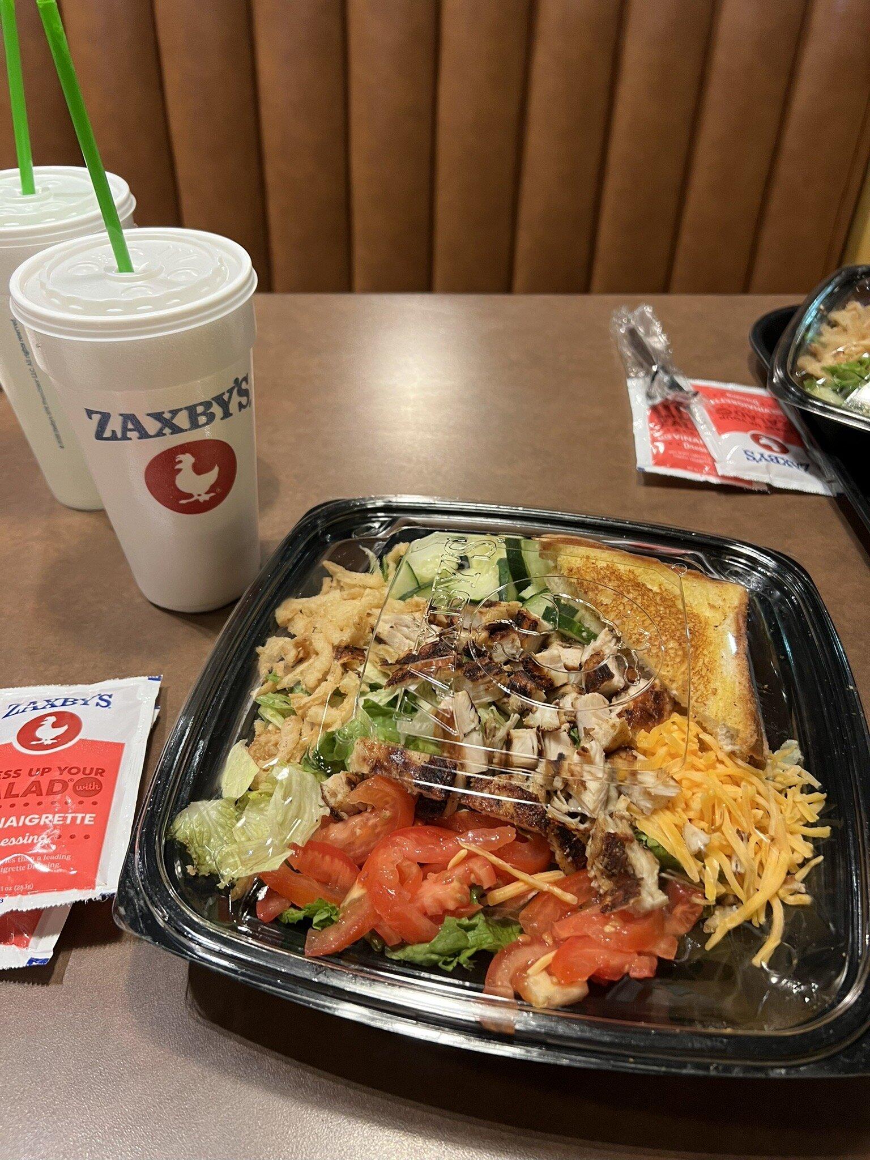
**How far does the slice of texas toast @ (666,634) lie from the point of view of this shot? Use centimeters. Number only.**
43.2

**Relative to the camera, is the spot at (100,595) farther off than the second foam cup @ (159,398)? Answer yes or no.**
yes

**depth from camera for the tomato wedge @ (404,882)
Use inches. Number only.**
14.9

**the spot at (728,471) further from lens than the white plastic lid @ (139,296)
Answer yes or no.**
yes

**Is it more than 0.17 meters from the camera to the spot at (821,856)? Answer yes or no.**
yes

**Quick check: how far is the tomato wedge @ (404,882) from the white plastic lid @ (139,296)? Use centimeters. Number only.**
22.1

